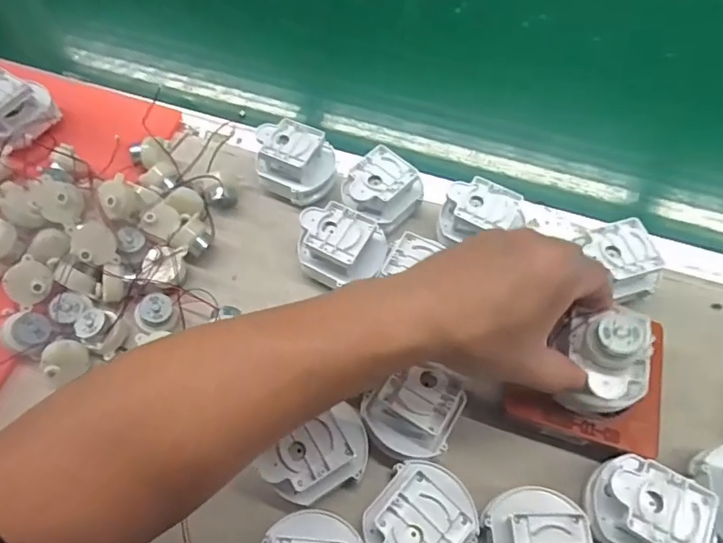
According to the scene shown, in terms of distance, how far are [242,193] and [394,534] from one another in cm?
30.9

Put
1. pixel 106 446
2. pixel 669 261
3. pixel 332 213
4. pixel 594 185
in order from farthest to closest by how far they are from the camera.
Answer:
pixel 594 185, pixel 669 261, pixel 332 213, pixel 106 446

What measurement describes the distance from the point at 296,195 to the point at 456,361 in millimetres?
226

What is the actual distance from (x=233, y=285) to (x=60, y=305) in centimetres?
13.1

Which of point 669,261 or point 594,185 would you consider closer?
point 669,261

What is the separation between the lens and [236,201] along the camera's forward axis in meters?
0.449

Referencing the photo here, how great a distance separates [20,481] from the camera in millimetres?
204

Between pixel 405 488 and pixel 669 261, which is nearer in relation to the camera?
pixel 405 488

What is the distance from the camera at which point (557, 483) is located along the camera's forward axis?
375 millimetres

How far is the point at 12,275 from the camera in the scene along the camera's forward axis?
1.211 ft

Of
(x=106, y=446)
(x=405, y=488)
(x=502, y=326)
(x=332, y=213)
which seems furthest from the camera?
(x=332, y=213)

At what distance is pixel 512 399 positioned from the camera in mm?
354

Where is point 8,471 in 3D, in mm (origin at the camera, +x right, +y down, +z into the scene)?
(-149, 84, 205)

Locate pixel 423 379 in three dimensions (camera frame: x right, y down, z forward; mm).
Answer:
(41, 73, 339)

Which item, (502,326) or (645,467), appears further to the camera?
(645,467)

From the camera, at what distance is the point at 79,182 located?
42.1cm

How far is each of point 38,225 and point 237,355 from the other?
26.9cm

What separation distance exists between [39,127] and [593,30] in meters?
0.588

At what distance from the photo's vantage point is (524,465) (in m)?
0.385

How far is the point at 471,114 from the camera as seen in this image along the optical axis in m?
0.532

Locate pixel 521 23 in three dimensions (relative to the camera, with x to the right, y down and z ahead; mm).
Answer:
(183, -284, 584)

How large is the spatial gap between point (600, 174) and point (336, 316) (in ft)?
1.202

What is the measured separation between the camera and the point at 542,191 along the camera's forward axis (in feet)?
1.593
